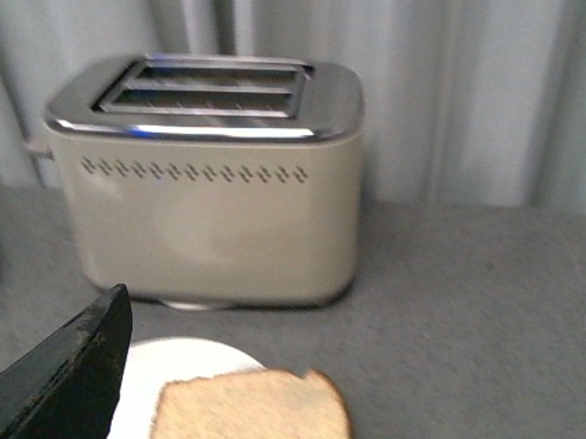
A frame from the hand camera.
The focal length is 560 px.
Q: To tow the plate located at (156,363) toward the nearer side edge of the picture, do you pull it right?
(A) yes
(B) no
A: B
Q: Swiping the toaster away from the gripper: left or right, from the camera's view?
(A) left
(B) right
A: A
